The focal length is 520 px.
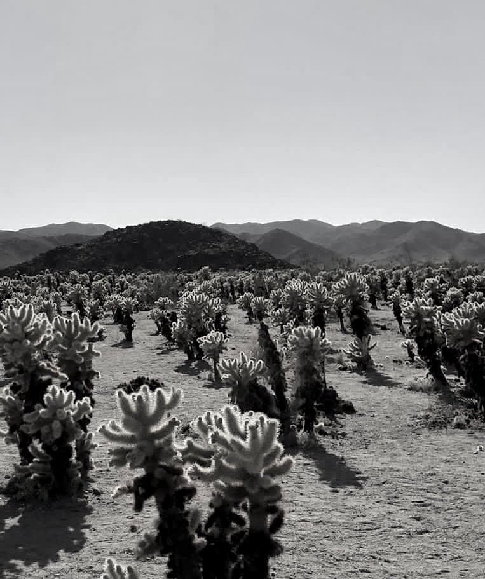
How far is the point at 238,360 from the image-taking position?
15.4 m

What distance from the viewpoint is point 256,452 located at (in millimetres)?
5094

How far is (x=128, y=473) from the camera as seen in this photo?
1277 centimetres

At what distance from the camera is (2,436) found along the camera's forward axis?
12992mm

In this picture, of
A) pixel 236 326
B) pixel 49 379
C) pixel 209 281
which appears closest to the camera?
pixel 49 379

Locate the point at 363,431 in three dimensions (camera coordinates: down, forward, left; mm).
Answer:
(4513, 16344, -3848)

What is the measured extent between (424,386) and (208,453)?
16769 mm

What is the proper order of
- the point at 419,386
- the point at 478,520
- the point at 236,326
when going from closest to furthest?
the point at 478,520 → the point at 419,386 → the point at 236,326

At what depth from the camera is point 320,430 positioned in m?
16.3

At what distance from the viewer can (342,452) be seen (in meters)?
14.7

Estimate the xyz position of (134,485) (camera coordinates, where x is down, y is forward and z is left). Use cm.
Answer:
(212, 559, 117)

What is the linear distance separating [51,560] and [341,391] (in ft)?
49.5

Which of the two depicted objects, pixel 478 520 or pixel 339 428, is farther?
pixel 339 428

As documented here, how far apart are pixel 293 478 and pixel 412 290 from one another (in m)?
39.6

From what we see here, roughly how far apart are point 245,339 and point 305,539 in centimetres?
2578

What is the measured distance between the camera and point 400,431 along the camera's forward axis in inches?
632

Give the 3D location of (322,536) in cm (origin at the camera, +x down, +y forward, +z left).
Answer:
(460, 962, -150)

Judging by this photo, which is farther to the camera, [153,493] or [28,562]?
[28,562]

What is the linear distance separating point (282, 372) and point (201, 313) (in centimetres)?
1294

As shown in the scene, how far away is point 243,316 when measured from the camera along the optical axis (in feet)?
155

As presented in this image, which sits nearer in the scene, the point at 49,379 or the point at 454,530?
the point at 454,530

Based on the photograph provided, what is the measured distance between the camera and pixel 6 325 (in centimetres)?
1142

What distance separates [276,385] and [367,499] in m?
6.69
